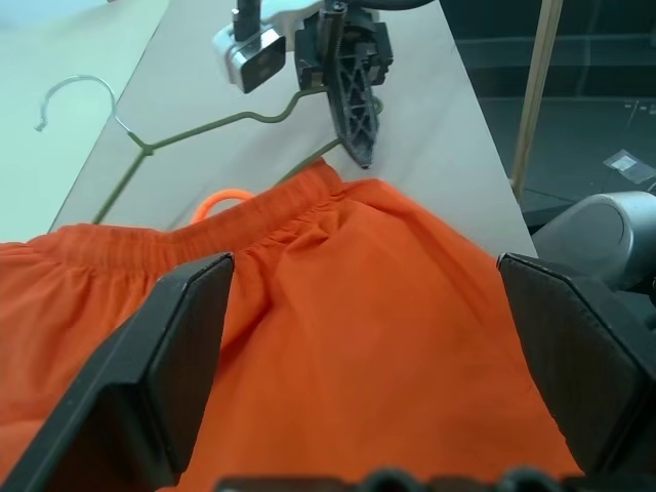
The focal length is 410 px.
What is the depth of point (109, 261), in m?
0.263
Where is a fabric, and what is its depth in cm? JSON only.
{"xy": [372, 353], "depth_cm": 22.1}
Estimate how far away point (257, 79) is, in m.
0.288
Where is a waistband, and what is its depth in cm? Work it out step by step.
Position in the image: (83, 245)
Endpoints: (65, 262), (342, 190)
Span in pixels = √((342 - 65)² + (262 - 190)²) = 286 px
True span ≈ 19.0 cm
Depth = focal length · true span / span in pixels = 410 · 19.0 / 286 = 27.2 cm
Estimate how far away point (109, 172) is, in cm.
41.0
